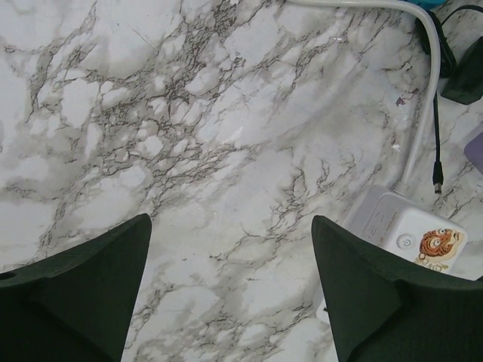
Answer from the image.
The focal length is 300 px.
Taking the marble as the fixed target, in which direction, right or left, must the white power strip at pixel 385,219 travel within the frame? left
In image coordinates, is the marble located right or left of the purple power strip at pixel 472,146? left
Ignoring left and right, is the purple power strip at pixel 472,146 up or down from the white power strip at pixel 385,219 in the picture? up
